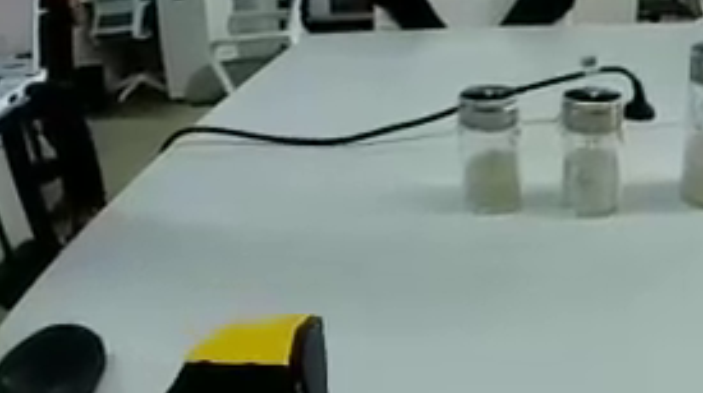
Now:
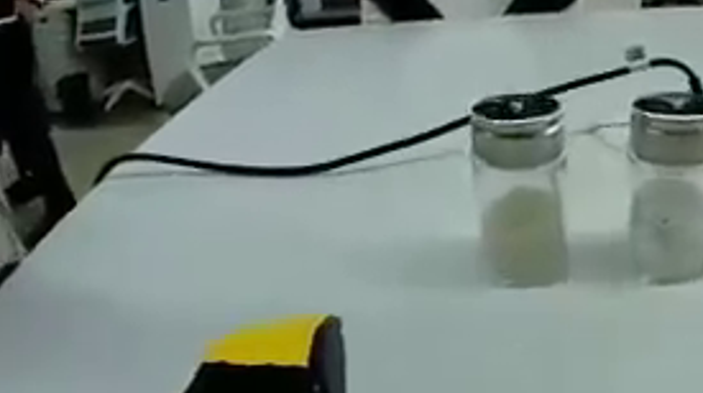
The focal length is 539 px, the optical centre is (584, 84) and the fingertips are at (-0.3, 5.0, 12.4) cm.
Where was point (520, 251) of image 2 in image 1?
[490, 191]
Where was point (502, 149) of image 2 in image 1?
[477, 118]
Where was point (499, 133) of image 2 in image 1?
[476, 108]
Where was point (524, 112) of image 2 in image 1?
[494, 96]
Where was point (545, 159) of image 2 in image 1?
[506, 126]
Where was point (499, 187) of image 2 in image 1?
[476, 148]
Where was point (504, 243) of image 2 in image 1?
[479, 187]
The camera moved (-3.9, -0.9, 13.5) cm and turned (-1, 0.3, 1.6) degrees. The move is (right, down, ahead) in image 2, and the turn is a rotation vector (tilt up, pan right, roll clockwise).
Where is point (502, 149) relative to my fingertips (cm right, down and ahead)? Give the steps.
Match in image 1: (477, 118)
Lens distortion: small
With the camera's turn undone = (477, 118) rotated by (1, -0.3, -1.6) degrees = (475, 112)
Disparity in y = 112 − 149 = -37 px
Pixels from centre = 112 − 84 = 28 px
Depth = (focal length × move down − pixels from centre × move ahead) ÷ disparity = (539 × (-0.9) − 28 × 13.5) ÷ (-37) = (-485.1 − 378) ÷ (-37) = -863.1 ÷ (-37) = 23.3 cm
Right of the camera = (x − centre x) × depth ÷ focal length = (502 − 584) × 23.3 ÷ 539 = -3.5 cm
Down from the camera = (y − centre y) × depth ÷ focal length = (149 − 84) × 23.3 ÷ 539 = 2.8 cm
Offset = (right, down, depth) − fingertips = (-3.5, 2.8, 23.3) − (-0.3, 5.0, 12.4) = (-3.2, -2.2, 10.9) cm
Is that point where the fingertips would close? no
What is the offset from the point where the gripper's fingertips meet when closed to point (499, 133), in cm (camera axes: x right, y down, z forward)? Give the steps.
Match in image 1: (476, 108)
Lens distortion: small
With the camera's turn undone = (476, 108) rotated by (1, -0.3, -1.6) degrees = (474, 102)
Disparity in y = 102 − 133 = -31 px
Pixels from centre = 102 − 84 = 18 px
Depth = (focal length × move down − pixels from centre × move ahead) ÷ disparity = (539 × (-0.9) − 18 × 13.5) ÷ (-31) = (-485.1 − 243) ÷ (-31) = -728.1 ÷ (-31) = 23.5 cm
Right of the camera = (x − centre x) × depth ÷ focal length = (499 − 584) × 23.5 ÷ 539 = -3.7 cm
Down from the camera = (y − centre y) × depth ÷ focal length = (133 − 84) × 23.5 ÷ 539 = 2.1 cm
Offset = (right, down, depth) − fingertips = (-3.7, 2.1, 23.5) − (-0.3, 5.0, 12.4) = (-3.4, -2.9, 11.1) cm
Is that point where the fingertips would close? no
